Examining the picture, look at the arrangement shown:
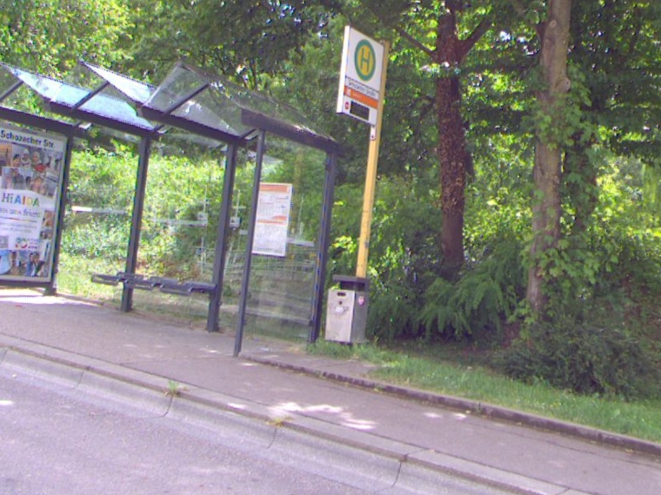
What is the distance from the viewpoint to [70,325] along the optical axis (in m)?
9.63

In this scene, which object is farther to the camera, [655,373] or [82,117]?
[82,117]

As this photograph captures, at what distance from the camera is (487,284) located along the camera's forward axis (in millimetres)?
11237

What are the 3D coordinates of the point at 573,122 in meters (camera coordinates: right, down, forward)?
(2.63, -1.29, 9.09)

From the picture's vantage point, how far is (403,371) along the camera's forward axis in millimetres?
8462

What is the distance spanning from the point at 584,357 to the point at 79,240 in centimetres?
1212

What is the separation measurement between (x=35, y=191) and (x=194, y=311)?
312 centimetres

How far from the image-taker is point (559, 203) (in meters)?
9.47

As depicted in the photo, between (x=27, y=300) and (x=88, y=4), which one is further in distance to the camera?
(x=88, y=4)

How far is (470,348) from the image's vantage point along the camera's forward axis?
38.9ft

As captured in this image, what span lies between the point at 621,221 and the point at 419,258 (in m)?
4.93

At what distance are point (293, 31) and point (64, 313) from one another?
5.37m

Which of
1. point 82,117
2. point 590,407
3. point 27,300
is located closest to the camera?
point 590,407

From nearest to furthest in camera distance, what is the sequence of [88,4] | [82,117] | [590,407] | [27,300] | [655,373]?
[590,407] → [655,373] → [82,117] → [27,300] → [88,4]

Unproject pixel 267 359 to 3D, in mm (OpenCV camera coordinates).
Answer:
(-612, 1057, 8563)

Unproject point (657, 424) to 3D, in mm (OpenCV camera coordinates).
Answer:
(2851, 1475, 7340)

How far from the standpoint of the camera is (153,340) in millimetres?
9364

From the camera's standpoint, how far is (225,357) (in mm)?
8771

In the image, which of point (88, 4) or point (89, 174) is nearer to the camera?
point (89, 174)

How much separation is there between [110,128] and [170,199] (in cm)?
845

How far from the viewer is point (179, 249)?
17226mm

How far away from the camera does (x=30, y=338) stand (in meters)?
8.34

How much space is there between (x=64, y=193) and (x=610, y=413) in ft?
27.0
